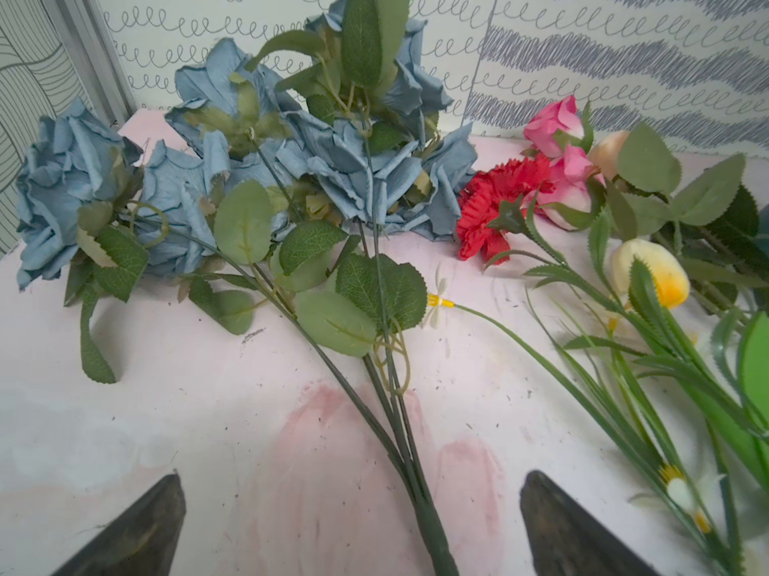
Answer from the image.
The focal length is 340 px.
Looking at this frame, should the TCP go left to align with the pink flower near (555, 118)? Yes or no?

No.

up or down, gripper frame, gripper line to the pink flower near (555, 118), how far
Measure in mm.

Up by 84 millimeters.

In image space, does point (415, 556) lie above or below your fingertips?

Below.

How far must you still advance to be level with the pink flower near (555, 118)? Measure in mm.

282 millimeters.

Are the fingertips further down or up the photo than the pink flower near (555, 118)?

Down.

